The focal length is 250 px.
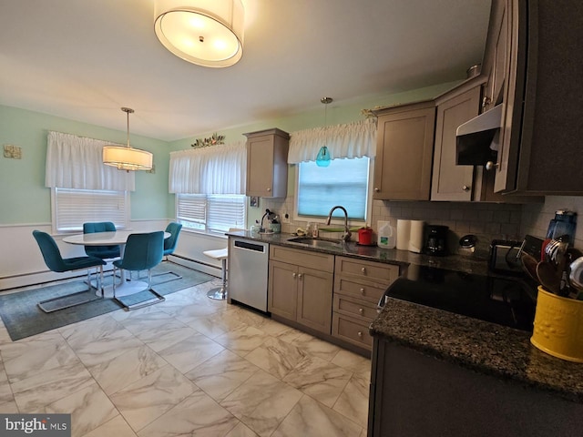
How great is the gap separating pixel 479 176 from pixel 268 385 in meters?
2.11

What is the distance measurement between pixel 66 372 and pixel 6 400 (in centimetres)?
30

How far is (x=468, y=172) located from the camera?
1768 mm

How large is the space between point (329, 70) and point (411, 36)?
2.25 feet

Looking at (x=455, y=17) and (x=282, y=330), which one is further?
(x=282, y=330)

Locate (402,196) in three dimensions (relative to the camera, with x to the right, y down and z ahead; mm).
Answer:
(993, -200, 2205)

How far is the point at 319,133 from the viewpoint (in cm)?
292

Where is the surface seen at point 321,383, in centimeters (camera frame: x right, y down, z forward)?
(22, 123, 183)

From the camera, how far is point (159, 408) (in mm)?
1567

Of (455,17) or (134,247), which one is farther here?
(134,247)

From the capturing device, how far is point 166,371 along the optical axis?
1.89 meters

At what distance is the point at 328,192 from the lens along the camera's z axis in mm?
3020

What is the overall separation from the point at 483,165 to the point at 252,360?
224 centimetres

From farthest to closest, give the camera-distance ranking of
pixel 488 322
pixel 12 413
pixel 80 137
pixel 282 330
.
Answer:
pixel 80 137 > pixel 282 330 > pixel 12 413 > pixel 488 322

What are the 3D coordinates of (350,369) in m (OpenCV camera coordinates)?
(0.48, 1.22, 1.99)

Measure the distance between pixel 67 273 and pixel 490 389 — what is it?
204 inches

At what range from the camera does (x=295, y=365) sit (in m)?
2.02

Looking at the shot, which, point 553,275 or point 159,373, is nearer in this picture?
point 553,275

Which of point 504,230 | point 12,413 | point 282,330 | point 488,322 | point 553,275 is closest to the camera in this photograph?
point 553,275

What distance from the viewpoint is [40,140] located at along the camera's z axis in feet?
11.6

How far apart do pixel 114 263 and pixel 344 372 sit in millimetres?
3016

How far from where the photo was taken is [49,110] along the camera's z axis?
343cm

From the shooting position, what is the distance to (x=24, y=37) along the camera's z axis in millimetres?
1847
